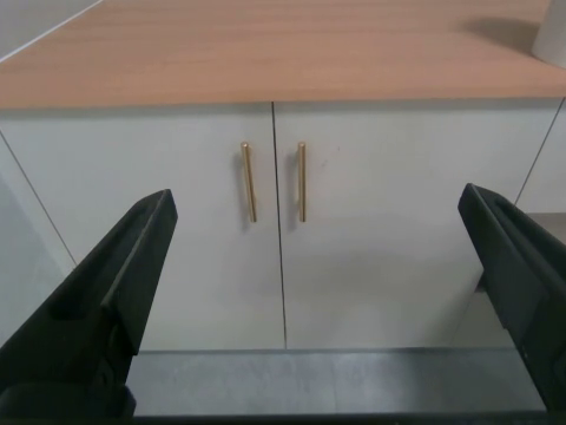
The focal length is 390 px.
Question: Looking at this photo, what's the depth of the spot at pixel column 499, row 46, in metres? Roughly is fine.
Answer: 0.62

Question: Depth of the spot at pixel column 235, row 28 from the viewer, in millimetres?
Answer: 743

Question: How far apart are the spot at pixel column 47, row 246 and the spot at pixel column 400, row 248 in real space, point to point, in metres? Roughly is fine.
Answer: 0.65

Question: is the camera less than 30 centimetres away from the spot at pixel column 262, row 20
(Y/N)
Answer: N

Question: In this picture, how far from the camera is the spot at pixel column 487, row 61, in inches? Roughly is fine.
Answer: 22

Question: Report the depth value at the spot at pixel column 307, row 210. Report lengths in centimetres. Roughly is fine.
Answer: 65

